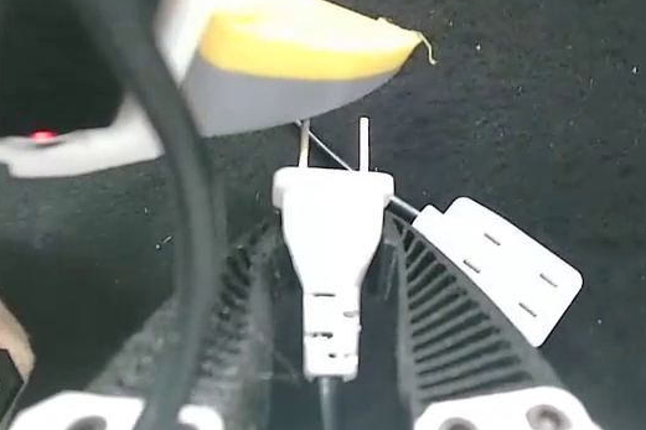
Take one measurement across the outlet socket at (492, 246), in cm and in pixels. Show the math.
Physical span ≈ 5.0 cm
Endpoints: (451, 205), (561, 315)
Apparent span = √((561 − 451)² + (315 − 205)²) = 156 px
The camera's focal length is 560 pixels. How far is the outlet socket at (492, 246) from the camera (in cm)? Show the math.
Depth = focal length × physical span ÷ apparent span = 560 × 5.0 ÷ 156 = 17.9 cm
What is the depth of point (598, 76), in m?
0.23
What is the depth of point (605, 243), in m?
0.21
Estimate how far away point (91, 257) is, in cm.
20.0
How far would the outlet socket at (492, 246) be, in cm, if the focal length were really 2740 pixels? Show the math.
Depth = focal length × physical span ÷ apparent span = 2740 × 5.0 ÷ 156 = 87.8 cm
